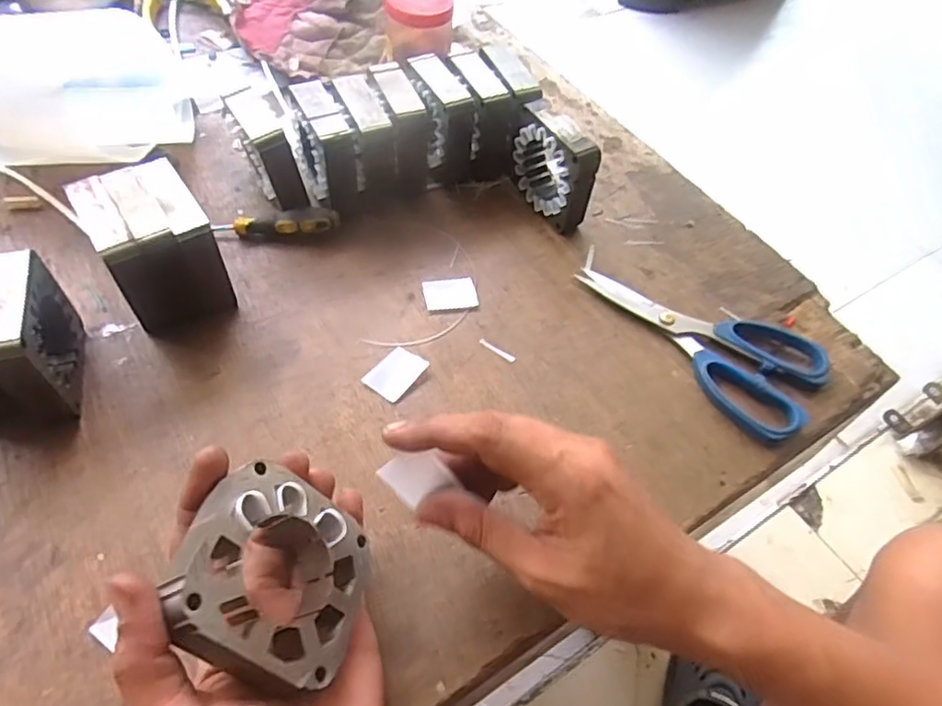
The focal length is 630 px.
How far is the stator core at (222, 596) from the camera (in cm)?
27.1
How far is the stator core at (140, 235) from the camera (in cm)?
40.2
